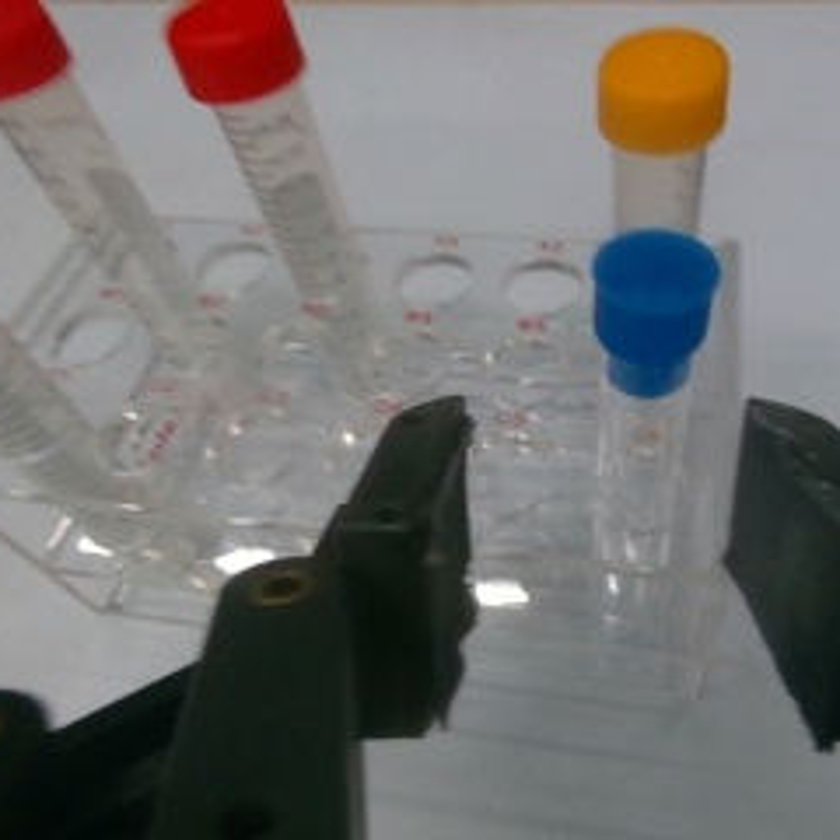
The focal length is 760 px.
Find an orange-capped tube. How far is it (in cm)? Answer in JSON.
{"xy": [666, 68], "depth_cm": 11.7}
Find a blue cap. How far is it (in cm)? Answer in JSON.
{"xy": [656, 271], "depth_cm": 9.8}
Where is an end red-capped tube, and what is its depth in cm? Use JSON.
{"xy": [225, 40], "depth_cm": 12.1}
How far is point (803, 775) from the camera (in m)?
0.167
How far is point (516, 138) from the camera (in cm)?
31.3
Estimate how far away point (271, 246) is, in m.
0.169
